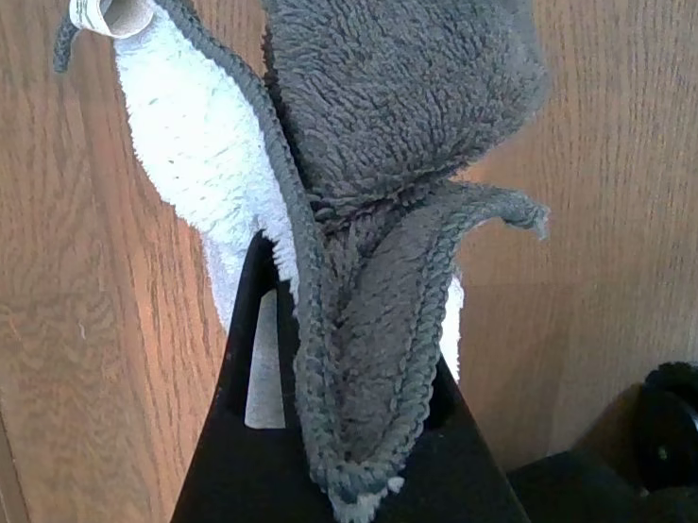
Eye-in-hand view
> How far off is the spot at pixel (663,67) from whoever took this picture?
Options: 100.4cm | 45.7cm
45.7cm
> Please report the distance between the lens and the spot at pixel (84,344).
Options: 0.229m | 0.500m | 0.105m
0.500m
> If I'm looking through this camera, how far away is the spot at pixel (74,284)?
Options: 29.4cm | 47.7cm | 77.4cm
47.7cm
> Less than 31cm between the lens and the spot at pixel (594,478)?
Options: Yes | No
No
